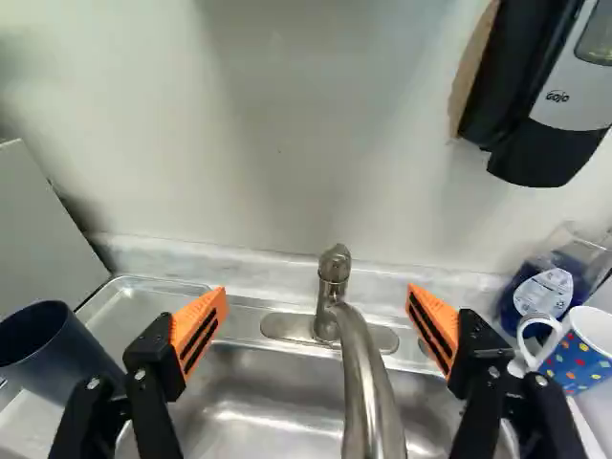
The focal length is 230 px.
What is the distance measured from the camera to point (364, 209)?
39.0cm

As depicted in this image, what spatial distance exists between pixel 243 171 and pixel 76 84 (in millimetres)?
275

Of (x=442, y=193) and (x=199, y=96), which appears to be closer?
(x=199, y=96)

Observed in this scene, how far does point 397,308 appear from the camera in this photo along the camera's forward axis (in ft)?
1.559

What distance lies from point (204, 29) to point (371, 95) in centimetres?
22.0

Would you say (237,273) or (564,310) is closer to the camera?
(564,310)

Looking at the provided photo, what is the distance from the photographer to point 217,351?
42.4 cm

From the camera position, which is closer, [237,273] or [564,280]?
[564,280]

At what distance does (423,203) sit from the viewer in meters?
0.369

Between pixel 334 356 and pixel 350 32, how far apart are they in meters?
0.463

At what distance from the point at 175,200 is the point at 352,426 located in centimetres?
44.5

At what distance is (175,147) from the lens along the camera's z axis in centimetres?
36.9

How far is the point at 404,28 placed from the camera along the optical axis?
0.249 m

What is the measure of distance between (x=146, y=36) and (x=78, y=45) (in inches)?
4.37

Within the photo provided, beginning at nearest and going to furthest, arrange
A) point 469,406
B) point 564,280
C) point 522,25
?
point 469,406, point 522,25, point 564,280

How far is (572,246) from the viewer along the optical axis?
0.314 m

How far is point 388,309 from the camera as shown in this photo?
18.78 inches

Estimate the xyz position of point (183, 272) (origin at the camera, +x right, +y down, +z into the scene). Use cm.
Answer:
(-29.2, 7.5, 50.5)

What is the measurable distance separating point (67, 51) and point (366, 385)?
22.03 inches

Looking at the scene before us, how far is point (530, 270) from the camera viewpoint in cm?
35.7

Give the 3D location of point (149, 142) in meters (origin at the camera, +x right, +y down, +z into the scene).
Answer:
(-0.270, -0.156, 0.369)

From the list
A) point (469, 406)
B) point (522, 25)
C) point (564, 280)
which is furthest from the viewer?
point (564, 280)

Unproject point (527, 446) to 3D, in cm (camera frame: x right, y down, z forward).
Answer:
(8.7, 8.5, 8.9)
